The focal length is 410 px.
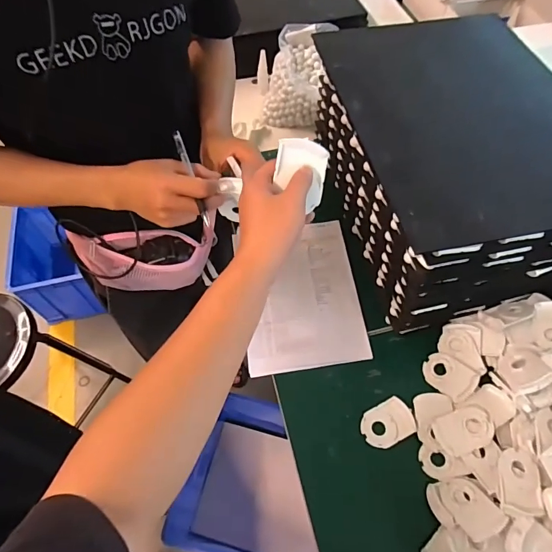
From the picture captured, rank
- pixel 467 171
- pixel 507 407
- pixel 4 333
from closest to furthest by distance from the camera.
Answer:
pixel 467 171 → pixel 507 407 → pixel 4 333

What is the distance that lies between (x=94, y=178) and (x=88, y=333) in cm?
130.3

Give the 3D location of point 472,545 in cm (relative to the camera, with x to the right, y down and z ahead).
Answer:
(25.5, 35.0, 53.4)

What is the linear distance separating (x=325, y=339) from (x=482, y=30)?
0.643m

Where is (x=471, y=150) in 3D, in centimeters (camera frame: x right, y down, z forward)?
(27.5, -17.6, 57.9)

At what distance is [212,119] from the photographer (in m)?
0.646

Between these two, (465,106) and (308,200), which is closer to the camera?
(308,200)

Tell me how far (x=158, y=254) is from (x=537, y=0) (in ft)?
3.811

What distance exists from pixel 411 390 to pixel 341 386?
11.1 centimetres

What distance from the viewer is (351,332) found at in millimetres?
721

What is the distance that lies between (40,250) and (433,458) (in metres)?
1.635

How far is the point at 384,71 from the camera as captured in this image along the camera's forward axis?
0.670 metres

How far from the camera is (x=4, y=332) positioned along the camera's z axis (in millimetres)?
1066

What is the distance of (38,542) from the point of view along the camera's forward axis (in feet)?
0.893

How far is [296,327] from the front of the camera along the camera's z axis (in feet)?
2.388

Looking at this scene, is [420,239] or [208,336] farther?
[420,239]

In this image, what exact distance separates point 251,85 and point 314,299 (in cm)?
63.3

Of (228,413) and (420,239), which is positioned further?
(228,413)

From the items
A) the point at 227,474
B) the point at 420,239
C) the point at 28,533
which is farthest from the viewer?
the point at 227,474

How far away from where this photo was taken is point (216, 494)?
134.9cm

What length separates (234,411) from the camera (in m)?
1.425

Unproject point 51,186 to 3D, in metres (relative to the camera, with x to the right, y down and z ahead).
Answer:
(-0.288, -0.115, 0.529)

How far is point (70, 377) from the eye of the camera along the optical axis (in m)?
1.519
